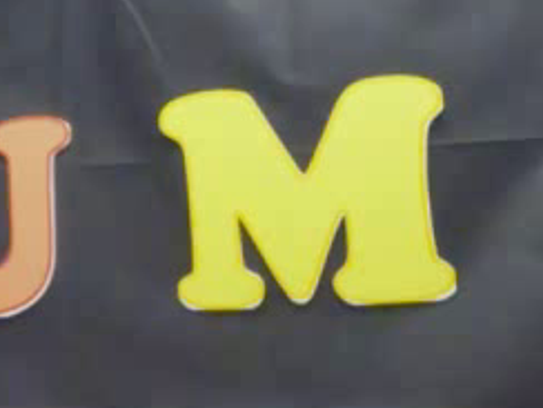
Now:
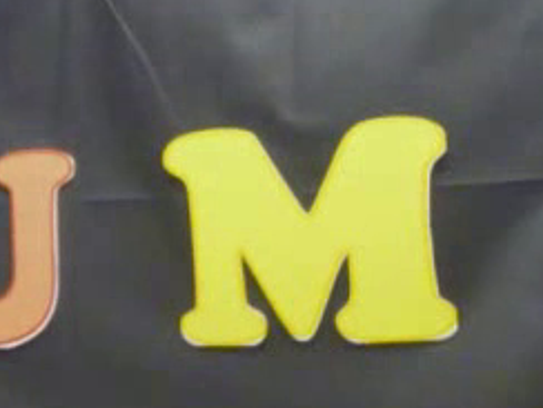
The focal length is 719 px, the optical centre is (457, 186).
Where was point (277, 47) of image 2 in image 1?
[272, 9]
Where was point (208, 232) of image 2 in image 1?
[204, 195]
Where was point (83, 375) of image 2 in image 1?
[81, 343]
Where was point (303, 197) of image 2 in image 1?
[299, 157]
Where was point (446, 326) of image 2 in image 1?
[444, 287]
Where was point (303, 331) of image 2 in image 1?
[301, 293]
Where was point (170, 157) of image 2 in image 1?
[166, 120]
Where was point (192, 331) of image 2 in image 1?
[189, 295]
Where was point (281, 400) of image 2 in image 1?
[279, 364]
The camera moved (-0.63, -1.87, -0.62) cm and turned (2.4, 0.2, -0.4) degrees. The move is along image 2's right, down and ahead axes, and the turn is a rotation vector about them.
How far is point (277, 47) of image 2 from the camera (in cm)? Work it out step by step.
In image 1: (272, 9)
Lens distortion: too large to triangulate
Depth ≈ 86.3 cm
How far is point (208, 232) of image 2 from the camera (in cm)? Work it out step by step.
In image 1: (204, 195)
Lens distortion: too large to triangulate
Depth ≈ 84.0 cm
